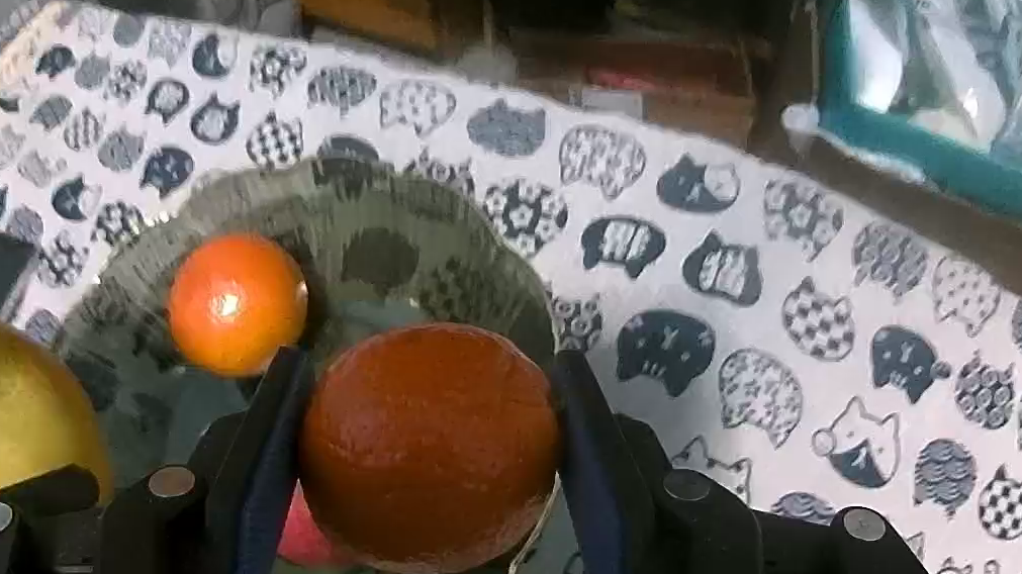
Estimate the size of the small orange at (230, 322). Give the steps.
Actual size ≈ 6.4 cm
Endpoints: (211, 371), (264, 238)
Size in the image = √((264 − 211)² + (371 − 238)²) = 143 px
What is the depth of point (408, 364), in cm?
9.7
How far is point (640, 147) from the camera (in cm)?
29.6
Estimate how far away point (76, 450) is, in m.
0.152
